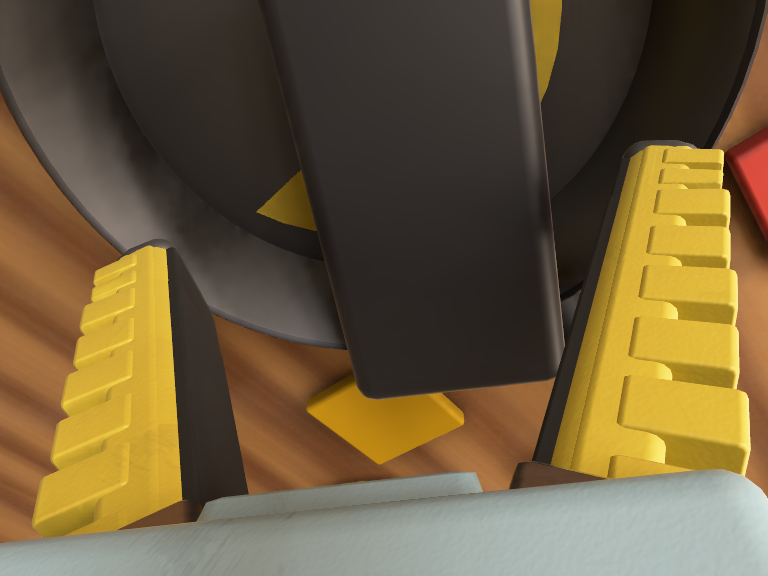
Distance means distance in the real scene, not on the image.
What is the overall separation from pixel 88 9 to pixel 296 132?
73mm

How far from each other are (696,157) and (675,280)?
4.1cm

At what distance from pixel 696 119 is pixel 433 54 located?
0.072 meters

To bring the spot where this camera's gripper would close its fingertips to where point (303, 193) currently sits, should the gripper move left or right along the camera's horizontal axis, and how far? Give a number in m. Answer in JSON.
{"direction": "left", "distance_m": 0.029}

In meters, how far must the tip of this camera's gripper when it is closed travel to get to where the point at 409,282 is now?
0.011

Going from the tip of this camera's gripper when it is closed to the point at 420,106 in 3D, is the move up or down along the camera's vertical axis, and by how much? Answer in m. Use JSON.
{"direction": "up", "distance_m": 0.030}

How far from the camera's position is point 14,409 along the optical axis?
266 millimetres

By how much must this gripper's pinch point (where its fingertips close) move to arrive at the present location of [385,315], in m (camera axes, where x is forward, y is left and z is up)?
(0.008, 0.002, -0.019)

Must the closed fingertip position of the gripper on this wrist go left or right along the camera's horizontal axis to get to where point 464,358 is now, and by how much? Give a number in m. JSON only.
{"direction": "right", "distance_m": 0.019}

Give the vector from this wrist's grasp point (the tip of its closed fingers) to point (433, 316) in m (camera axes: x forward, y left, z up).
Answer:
(0.006, -0.010, -0.019)

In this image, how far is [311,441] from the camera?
27.4cm

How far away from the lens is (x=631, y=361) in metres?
0.072

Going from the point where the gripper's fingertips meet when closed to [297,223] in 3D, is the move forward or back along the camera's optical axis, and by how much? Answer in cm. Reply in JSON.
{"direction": "forward", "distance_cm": 5.2}

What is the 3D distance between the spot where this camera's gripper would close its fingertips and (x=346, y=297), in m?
0.020

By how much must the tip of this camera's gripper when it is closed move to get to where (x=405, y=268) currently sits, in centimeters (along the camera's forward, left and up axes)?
(0.2, -0.3, -0.6)

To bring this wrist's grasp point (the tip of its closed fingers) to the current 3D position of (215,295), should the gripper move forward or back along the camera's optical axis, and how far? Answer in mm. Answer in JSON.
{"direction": "forward", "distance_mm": 39}

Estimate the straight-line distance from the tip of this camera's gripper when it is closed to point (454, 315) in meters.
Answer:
0.025

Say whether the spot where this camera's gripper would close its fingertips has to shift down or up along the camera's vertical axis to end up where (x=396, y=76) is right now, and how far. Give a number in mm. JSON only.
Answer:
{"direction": "up", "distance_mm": 36}

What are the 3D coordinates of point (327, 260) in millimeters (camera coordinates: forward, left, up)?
(146, 15, 7)

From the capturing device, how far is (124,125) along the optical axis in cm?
16.8
